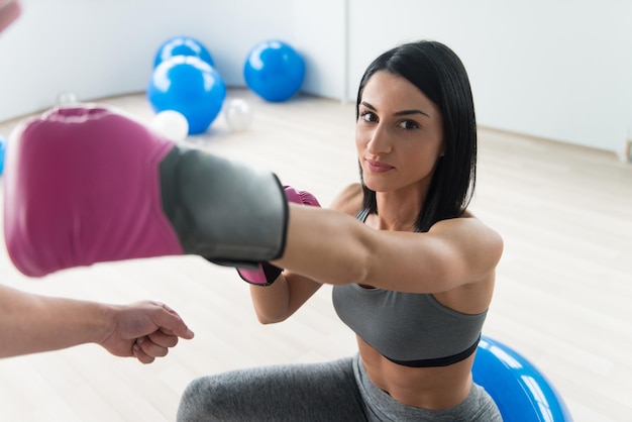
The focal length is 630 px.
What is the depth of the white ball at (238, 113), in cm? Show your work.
Edge pixels: (238, 98), (238, 132)
Real size ≈ 24.1 cm
Apparent size = 132 - 98 = 34 px
Distance from the camera = focal length · real size / apparent size = 630 · 24.1 / 34 = 446.6 cm
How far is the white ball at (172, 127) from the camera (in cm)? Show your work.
Edge pixels: (154, 116), (187, 135)
Real size ≈ 24.6 cm
Apparent size = √((187 - 154)² + (135 - 116)²) = 38 px
Distance from the camera = focal length · real size / apparent size = 630 · 24.6 / 38 = 407.8 cm
